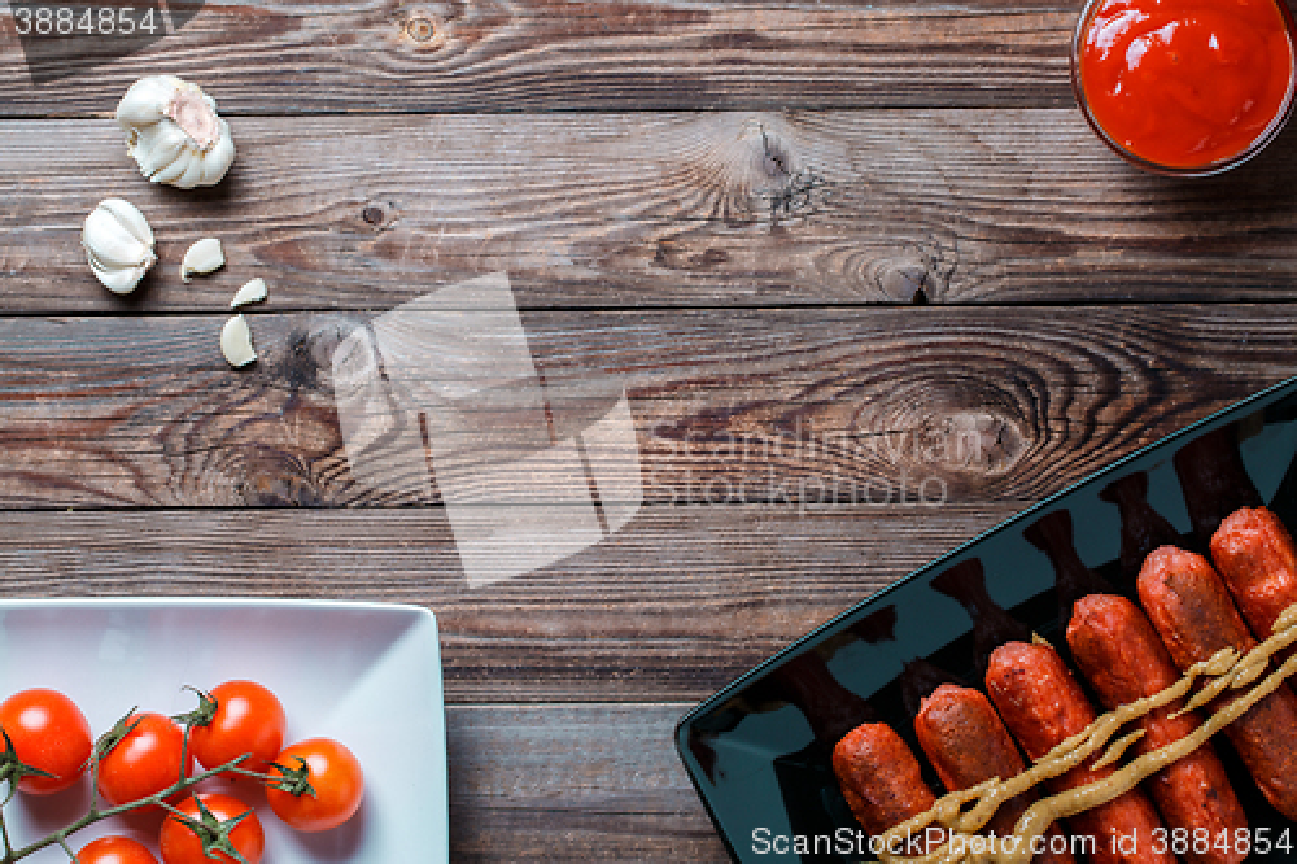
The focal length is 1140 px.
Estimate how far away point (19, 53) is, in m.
0.408
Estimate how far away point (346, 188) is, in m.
0.407
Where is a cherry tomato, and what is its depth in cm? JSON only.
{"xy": [325, 784], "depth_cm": 36.2}
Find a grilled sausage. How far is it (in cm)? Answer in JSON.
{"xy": [880, 777], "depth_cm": 34.7}
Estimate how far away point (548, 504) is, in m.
0.403
